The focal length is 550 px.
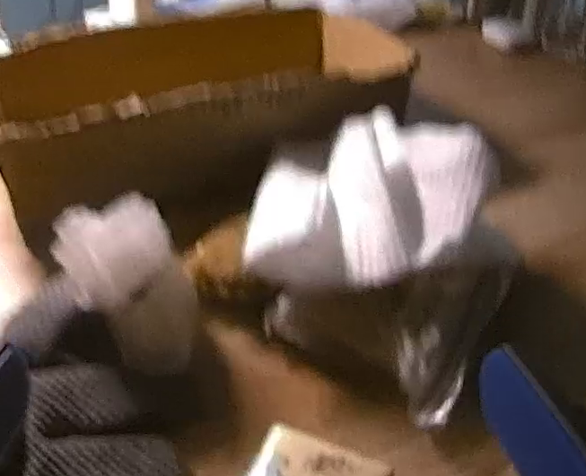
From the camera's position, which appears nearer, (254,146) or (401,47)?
(254,146)

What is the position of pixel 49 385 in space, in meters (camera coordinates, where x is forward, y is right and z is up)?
(0.190, -0.091, -0.057)

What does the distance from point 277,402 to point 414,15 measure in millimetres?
477

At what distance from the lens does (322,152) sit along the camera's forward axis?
302mm

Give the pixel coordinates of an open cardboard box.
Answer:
(166,101)

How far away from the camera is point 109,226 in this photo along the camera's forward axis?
0.687ft

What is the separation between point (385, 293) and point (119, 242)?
0.365ft

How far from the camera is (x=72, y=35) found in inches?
13.20

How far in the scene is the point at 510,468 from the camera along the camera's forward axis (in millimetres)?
203

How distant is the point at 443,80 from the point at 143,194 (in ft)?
1.027

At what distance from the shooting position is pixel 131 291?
0.682ft

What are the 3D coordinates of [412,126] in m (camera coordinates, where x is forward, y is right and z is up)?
(0.408, 0.092, 0.084)

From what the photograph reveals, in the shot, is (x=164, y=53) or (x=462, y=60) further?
(x=462, y=60)

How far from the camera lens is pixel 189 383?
22.5 centimetres

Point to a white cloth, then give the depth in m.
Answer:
[372, 200], 0.239 m

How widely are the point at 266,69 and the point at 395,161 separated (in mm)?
203

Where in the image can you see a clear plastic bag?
[435,343]

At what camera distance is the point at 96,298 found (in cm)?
20.2

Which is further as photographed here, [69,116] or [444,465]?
[69,116]

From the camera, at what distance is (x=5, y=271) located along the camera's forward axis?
0.259 meters
